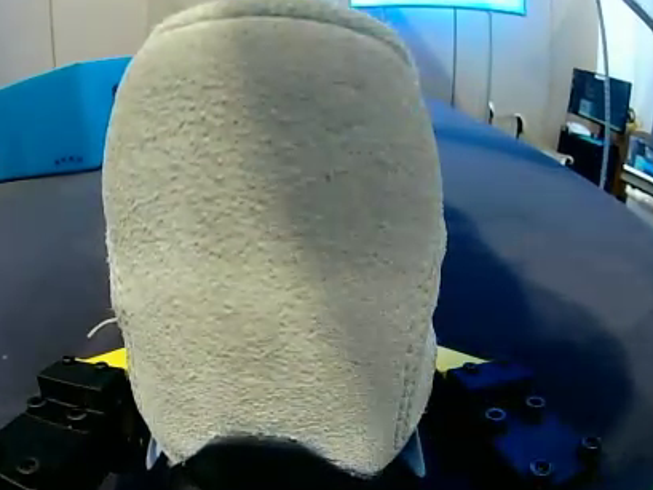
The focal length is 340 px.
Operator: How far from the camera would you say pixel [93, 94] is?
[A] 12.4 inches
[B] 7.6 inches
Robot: [A]
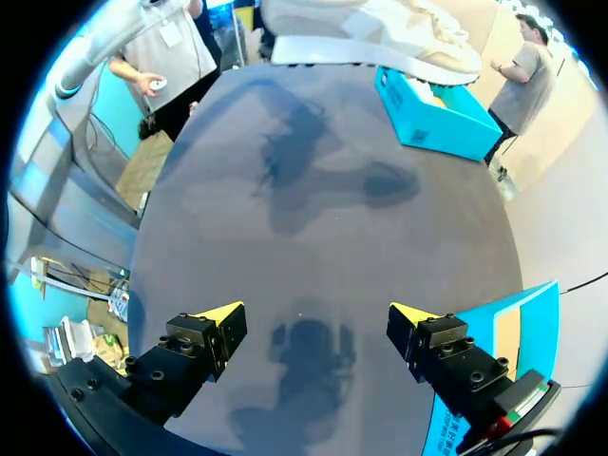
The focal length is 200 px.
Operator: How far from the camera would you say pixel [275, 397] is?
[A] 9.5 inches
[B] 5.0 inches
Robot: [A]
